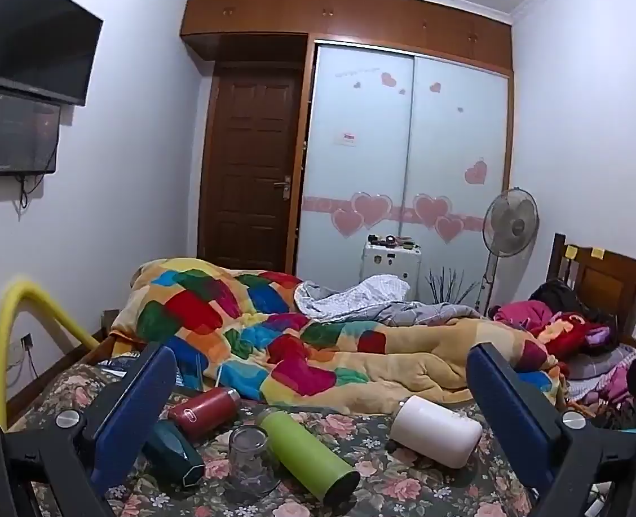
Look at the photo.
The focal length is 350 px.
Order point (418, 134) and point (350, 348) by distance to the camera: which is closest?
Answer: point (350, 348)
Range to point (522, 360), in meters?
Answer: 0.84
Quick one: depth of point (166, 280), in meters?
Answer: 1.05
Give me the depth of point (191, 135). (Unit: meters)
Answer: 2.83
How far does point (453, 89) lie from the point of view of this shot, in meters?
Answer: 2.17
Work out how far point (166, 280) is from point (418, 134). (Unit: meters)
Answer: 1.95
Can you tell how far point (406, 237) is from the camera, in meters?
Answer: 2.26
